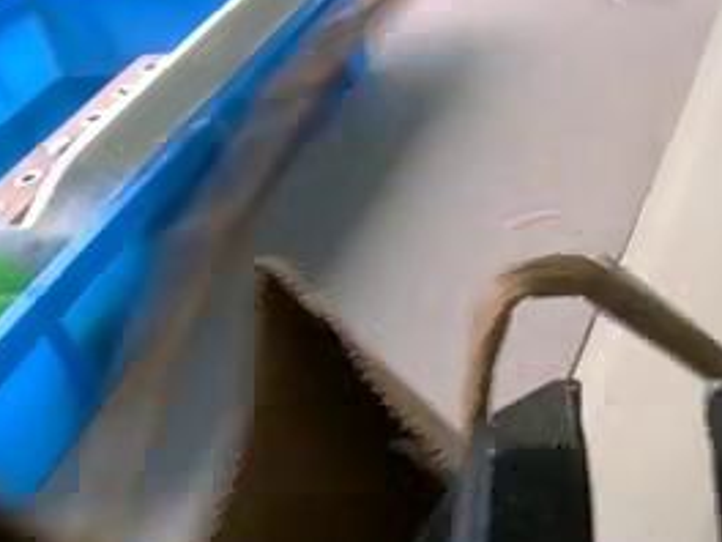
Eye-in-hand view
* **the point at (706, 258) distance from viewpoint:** 38 cm
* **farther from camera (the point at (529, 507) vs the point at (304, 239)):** the point at (304, 239)
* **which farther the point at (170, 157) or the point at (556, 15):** the point at (556, 15)
